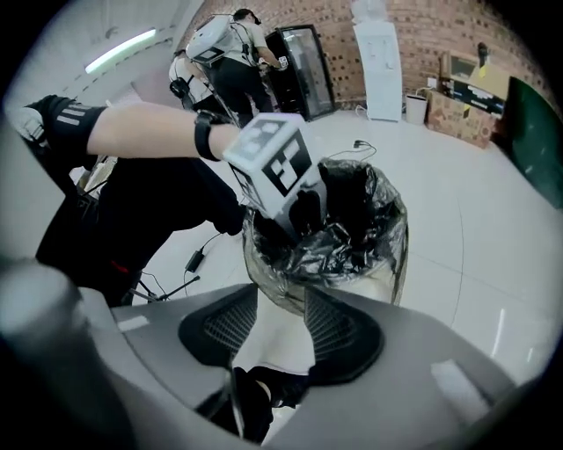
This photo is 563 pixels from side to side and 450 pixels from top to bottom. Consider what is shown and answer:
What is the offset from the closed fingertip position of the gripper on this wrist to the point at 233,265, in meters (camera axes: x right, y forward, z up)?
(-0.210, 0.445, -0.149)

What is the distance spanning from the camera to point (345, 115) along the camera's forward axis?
1123 mm

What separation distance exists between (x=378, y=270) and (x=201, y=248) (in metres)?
0.778

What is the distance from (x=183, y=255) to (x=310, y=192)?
34.86 inches

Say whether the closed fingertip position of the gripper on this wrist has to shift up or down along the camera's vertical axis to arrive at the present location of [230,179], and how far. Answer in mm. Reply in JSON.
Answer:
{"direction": "up", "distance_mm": 411}

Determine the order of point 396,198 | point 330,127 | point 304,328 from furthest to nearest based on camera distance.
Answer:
point 330,127
point 304,328
point 396,198

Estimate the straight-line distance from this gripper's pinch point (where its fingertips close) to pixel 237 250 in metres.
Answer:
0.536

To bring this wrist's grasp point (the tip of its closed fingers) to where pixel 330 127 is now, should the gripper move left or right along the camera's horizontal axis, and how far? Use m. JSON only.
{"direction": "right", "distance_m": 0.446}

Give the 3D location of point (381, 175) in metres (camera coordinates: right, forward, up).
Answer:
(0.166, 0.186, 0.076)

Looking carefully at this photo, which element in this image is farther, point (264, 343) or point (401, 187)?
point (401, 187)

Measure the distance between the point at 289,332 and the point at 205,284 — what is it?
0.436 m

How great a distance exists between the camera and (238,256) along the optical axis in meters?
0.572

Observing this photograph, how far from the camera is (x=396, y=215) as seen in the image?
150 mm

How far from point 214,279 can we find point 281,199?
584mm

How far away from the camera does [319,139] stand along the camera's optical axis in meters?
0.955

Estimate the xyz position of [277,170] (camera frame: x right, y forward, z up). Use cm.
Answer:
(-0.5, 12.1, 4.8)

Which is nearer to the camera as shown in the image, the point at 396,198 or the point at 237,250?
the point at 396,198

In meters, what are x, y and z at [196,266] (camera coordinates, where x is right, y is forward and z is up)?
(-0.454, 0.609, -0.245)

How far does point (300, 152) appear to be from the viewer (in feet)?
0.407

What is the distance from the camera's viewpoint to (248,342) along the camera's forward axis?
360mm

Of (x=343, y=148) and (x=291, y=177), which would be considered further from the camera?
(x=343, y=148)

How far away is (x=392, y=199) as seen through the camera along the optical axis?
16.1cm

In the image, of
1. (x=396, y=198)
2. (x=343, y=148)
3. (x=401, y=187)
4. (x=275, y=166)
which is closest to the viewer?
(x=275, y=166)

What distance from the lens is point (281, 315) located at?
38.7 cm

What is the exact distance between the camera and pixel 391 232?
0.141 m

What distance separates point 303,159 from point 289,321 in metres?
0.457

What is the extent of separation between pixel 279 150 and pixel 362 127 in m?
1.237
